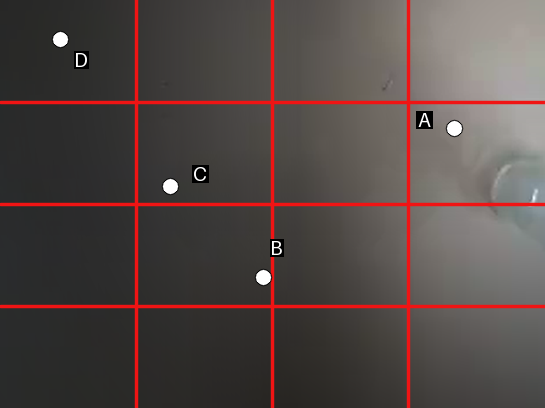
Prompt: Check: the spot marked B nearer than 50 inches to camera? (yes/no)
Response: Yes.

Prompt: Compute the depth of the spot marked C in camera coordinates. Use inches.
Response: 24.2

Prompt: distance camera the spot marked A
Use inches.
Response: 22.7

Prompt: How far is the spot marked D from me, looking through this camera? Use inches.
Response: 23.8

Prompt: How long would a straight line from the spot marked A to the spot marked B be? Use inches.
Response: 8.5

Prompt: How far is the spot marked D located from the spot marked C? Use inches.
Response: 6.2

